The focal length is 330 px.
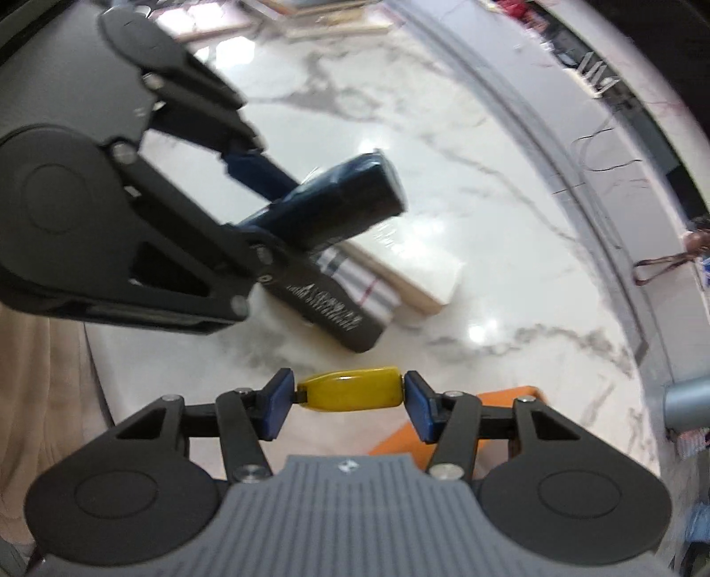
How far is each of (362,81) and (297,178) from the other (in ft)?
0.69

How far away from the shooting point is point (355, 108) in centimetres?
36.3

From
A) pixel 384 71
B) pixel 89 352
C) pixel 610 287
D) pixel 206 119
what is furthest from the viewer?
pixel 610 287

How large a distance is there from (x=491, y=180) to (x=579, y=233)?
98.2 centimetres

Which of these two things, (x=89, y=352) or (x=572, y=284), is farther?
(x=572, y=284)

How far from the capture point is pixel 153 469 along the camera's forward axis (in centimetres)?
5.0

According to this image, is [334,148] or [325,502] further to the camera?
[334,148]

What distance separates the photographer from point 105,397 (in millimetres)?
202

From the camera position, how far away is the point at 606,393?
1.081 feet

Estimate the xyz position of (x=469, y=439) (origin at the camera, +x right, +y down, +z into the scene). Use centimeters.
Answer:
(2.9, 3.4, 7.2)

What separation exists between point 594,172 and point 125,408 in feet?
5.67

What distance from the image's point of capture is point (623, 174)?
1005mm

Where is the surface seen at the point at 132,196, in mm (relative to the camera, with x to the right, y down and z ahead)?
(-62, -29, 77)

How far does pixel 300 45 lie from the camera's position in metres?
0.39

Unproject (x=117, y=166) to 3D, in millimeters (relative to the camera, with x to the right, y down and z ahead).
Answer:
(-66, -38, 72)

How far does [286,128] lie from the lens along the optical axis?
1.069 feet

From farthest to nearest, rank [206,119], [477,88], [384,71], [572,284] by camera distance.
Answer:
[477,88]
[384,71]
[572,284]
[206,119]

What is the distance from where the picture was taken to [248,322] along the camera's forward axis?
0.831 ft

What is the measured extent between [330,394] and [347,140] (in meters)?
0.30

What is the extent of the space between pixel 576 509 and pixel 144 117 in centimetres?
15.2

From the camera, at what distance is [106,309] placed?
6.8cm

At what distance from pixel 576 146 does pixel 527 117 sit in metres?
0.27

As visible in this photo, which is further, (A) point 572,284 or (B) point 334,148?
(A) point 572,284
